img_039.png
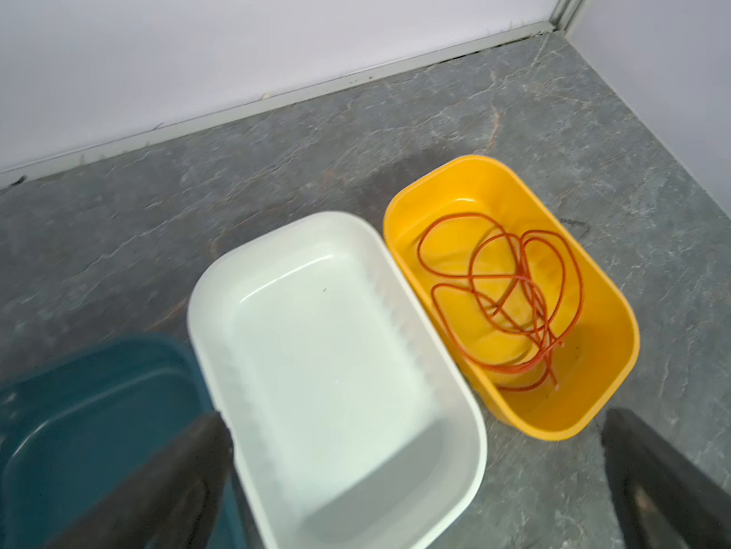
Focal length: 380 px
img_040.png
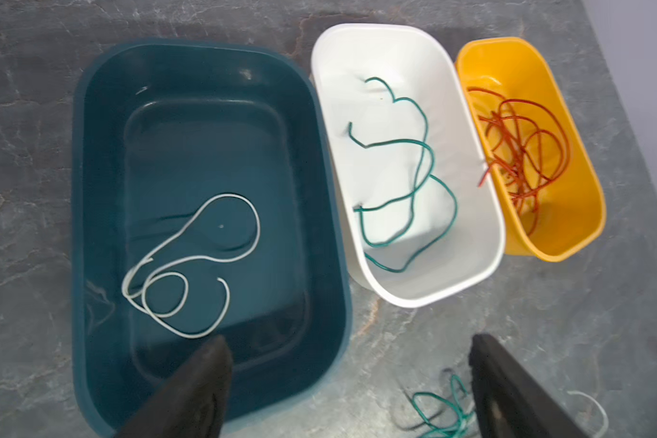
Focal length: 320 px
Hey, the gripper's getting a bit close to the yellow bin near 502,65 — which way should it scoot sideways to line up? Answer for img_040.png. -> Right
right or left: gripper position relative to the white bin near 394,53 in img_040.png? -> Left
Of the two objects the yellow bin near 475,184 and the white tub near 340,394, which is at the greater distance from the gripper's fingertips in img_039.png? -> The yellow bin
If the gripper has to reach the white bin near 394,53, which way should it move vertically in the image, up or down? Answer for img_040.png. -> Up
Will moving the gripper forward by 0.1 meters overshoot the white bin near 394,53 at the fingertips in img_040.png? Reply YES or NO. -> NO
